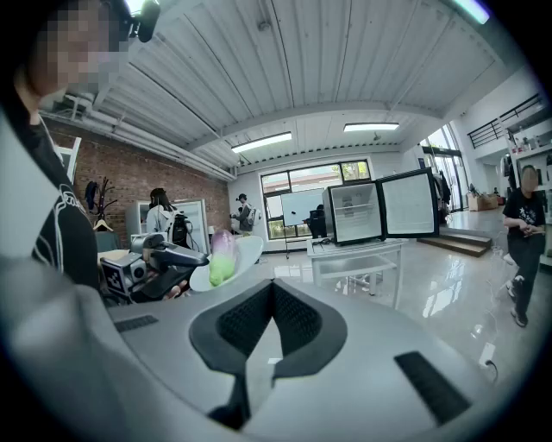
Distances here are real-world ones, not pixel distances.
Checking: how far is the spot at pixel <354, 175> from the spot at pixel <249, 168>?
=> around 3.373 m
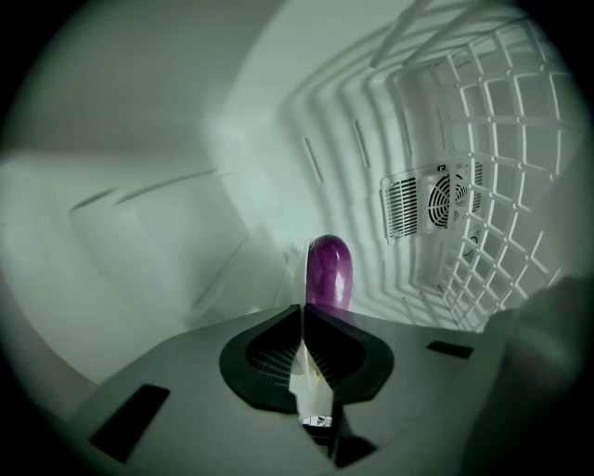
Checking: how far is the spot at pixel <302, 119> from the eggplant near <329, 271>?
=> around 0.159 m
